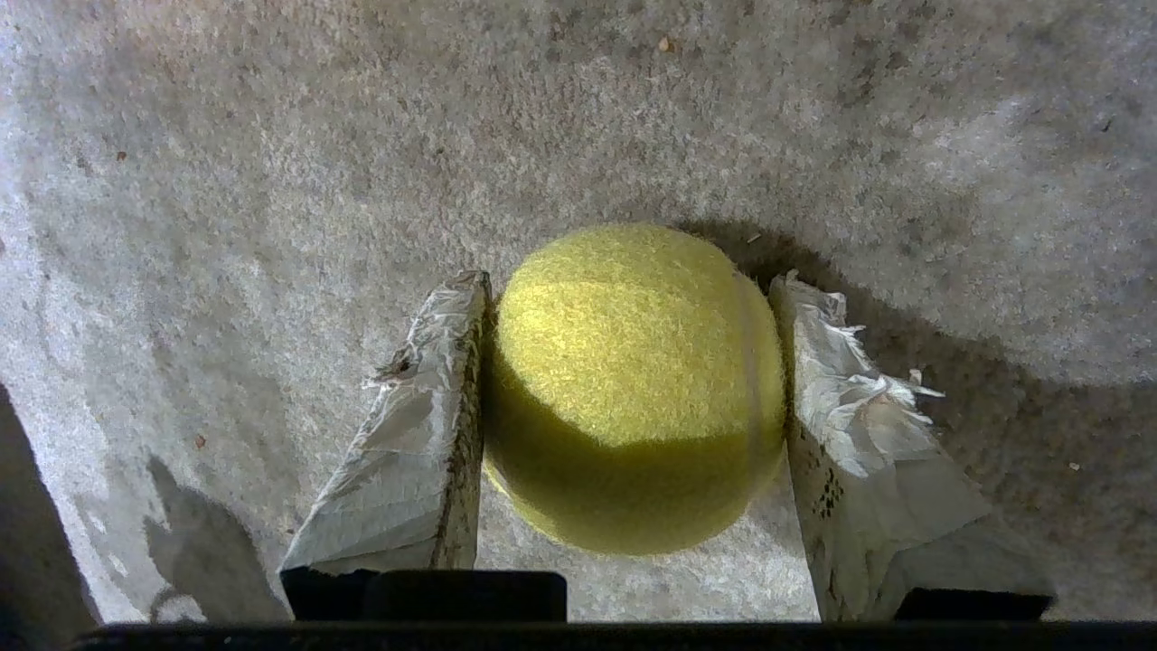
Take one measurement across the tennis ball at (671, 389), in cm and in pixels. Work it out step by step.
Actual size ≈ 5.4 cm
Endpoints: (487, 389), (785, 389)
Size in pixels = 785 - 487 = 298 px
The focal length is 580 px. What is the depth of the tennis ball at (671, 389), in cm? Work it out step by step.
Distance from the camera = focal length * actual size / size in pixels = 580 * 5.4 / 298 = 10.5 cm
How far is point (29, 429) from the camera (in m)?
0.405
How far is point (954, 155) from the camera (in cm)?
10.6
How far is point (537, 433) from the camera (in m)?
0.103
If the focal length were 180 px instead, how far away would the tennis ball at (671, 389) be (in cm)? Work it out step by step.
Distance from the camera = focal length * actual size / size in pixels = 180 * 5.4 / 298 = 3.3 cm
